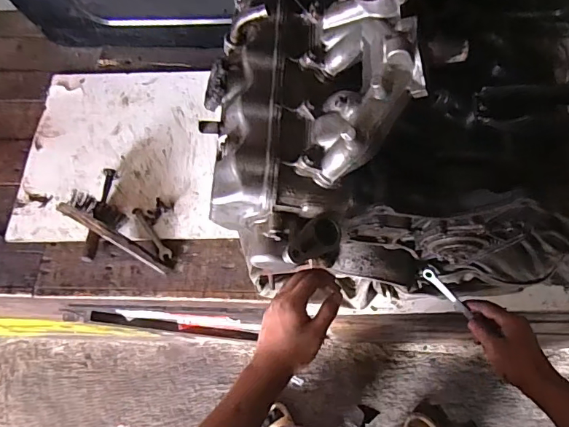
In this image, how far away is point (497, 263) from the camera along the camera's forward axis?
25.53 inches

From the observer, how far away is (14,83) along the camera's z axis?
40.25 inches

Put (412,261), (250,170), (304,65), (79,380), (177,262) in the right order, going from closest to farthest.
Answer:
1. (250,170)
2. (304,65)
3. (412,261)
4. (177,262)
5. (79,380)

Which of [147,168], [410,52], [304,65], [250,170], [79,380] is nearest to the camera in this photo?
[410,52]

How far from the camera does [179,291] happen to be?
0.793m

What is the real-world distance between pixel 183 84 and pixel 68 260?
38.7cm

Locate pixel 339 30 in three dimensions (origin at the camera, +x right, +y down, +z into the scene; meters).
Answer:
(0.069, -0.222, 0.533)

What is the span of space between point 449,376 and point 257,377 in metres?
0.961

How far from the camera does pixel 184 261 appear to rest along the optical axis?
81.0 cm

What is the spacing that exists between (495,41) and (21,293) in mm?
861

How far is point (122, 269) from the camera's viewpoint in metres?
0.827

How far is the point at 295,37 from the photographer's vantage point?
0.557 meters

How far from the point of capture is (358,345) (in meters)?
1.322

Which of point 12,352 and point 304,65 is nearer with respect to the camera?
point 304,65

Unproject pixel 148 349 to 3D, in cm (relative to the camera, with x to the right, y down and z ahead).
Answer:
(-39.7, 41.3, 143.9)

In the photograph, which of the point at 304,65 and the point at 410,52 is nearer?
the point at 410,52

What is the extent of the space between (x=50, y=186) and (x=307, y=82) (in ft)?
1.898

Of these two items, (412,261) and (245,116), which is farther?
(412,261)

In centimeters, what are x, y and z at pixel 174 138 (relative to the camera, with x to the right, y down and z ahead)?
(-20.3, -14.5, 90.4)

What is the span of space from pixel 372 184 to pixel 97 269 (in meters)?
0.545

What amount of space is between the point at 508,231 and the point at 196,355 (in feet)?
3.639

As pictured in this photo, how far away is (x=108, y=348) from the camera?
1.463 metres

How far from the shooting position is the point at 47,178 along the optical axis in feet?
2.995
